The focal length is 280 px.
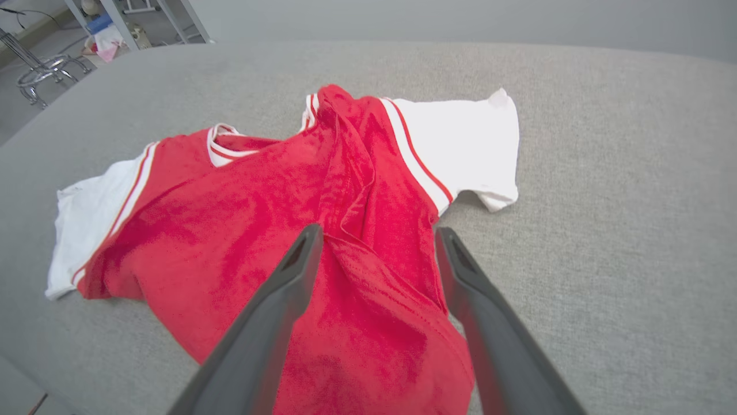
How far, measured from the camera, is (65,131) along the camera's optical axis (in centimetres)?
38.8

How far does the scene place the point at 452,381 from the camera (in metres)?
0.142

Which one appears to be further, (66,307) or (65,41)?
(65,41)

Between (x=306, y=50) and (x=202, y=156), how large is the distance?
0.744 ft

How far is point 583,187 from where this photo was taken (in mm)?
209

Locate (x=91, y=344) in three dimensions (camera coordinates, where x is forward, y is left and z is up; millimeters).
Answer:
(218, 223, -111)

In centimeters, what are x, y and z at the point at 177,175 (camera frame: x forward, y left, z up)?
(27.2, 18.4, 3.1)

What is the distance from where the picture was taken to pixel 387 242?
196mm

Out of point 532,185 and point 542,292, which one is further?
point 532,185

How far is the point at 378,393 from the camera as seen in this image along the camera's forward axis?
0.146 m

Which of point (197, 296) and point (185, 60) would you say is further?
point (185, 60)

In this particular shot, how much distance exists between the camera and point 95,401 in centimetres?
19.7

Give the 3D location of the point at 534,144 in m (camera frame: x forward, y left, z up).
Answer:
(0.237, -0.143, 0.053)

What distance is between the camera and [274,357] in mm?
67

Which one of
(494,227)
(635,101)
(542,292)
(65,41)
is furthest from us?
(65,41)

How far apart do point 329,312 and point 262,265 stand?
0.062 meters

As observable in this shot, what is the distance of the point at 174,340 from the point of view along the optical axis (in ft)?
0.671

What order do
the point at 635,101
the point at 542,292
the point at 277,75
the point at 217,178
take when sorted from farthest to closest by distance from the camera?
the point at 277,75 > the point at 635,101 > the point at 217,178 > the point at 542,292

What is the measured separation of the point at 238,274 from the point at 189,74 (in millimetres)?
364

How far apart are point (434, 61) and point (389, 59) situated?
0.057 metres

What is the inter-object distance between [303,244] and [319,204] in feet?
0.383

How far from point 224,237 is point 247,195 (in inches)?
1.44

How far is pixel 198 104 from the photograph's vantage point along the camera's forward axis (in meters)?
0.352
